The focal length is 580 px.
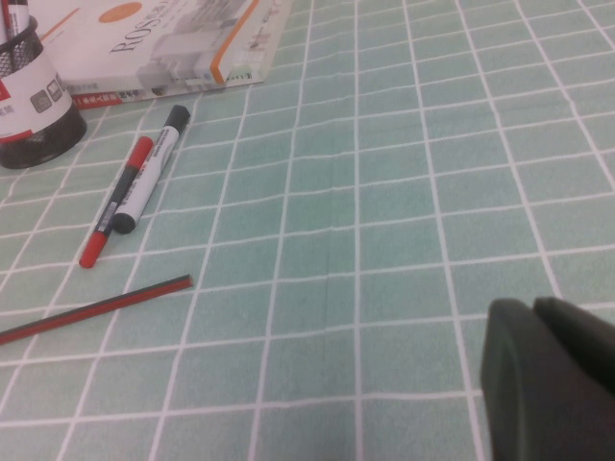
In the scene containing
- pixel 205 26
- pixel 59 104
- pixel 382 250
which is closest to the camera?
pixel 382 250

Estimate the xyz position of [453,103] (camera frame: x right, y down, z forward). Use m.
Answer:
(0.111, -0.097, 0.424)

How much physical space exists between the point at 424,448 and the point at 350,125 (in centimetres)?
26.3

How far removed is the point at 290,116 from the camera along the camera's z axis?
1.528ft

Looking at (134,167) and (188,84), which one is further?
(188,84)

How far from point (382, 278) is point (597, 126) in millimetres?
175

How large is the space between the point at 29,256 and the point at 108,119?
0.594 feet

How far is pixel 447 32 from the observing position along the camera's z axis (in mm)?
511

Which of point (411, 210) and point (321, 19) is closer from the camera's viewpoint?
point (411, 210)

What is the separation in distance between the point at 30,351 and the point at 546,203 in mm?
300

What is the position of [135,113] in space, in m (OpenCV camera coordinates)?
(-0.148, -0.112, 0.529)

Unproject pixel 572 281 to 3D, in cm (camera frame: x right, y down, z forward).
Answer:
(13.0, 2.1, 27.9)

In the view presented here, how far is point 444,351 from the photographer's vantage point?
26.6cm

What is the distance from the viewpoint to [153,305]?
337 millimetres

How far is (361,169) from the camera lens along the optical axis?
392 mm

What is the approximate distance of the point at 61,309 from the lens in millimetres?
351

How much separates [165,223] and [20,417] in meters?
0.149

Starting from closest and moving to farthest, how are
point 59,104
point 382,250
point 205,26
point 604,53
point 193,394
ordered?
point 193,394 → point 382,250 → point 604,53 → point 59,104 → point 205,26

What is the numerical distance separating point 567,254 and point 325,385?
13.8 centimetres

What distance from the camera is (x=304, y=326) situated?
0.981 feet

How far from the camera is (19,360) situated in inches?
12.83

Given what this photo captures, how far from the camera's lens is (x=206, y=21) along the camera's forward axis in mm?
574
